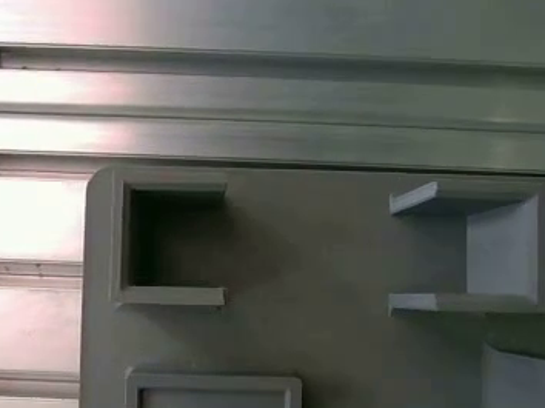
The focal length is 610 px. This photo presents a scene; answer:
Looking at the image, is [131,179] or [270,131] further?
[270,131]

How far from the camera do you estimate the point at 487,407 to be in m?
0.219

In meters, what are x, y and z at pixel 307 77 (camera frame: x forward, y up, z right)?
(0.236, 0.046, 0.012)

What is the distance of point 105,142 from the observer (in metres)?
0.221

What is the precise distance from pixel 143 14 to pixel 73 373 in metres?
0.134

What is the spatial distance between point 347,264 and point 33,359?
0.117 metres

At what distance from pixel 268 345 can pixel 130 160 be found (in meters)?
0.083

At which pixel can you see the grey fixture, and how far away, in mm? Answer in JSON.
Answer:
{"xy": [385, 394], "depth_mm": 216}

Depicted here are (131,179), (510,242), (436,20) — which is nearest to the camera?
(131,179)

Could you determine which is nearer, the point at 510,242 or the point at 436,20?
the point at 510,242

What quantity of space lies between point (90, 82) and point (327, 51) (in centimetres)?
8.8

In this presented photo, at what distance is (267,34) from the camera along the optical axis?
0.234m

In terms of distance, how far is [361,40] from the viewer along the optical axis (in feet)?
0.783

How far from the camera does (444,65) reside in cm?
24.2

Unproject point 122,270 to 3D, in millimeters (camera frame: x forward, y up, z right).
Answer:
(169, -19, -42)

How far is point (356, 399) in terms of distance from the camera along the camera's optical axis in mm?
214

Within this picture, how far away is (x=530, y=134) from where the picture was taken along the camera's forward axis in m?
0.243

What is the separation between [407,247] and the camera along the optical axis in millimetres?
224
